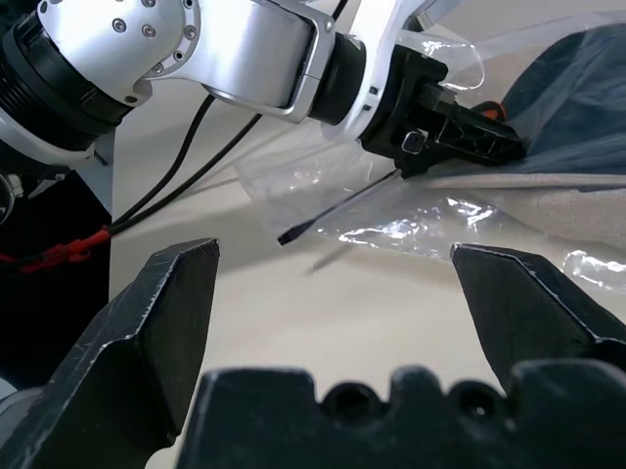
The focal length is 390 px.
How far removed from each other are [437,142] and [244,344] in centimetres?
15.3

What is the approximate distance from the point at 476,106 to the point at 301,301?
0.608 ft

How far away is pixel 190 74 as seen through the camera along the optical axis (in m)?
0.177

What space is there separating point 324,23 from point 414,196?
0.380ft

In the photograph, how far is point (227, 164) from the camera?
1.063ft

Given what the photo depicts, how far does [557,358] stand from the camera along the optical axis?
0.064 meters

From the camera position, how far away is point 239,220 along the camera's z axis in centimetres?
27.8

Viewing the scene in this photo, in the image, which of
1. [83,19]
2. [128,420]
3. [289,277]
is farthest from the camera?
[289,277]

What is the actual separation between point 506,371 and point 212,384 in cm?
6.1

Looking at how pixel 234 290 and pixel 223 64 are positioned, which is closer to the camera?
pixel 223 64

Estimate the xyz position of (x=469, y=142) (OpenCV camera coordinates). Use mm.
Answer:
(90, -50, 213)

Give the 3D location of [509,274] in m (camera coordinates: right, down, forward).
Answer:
(0.040, 0.008, 0.077)

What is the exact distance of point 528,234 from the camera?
206 mm

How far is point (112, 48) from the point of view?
0.162 meters

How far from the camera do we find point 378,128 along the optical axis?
0.676 feet

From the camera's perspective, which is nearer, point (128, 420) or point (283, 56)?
point (128, 420)

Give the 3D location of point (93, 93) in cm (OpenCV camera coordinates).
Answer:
(-9.8, -6.4, 17.5)

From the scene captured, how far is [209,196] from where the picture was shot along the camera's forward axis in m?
0.303

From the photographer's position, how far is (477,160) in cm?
22.2

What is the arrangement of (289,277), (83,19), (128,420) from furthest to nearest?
(289,277)
(83,19)
(128,420)

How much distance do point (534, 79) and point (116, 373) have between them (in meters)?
0.284

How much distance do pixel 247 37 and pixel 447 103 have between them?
0.338 feet

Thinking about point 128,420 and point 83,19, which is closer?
point 128,420
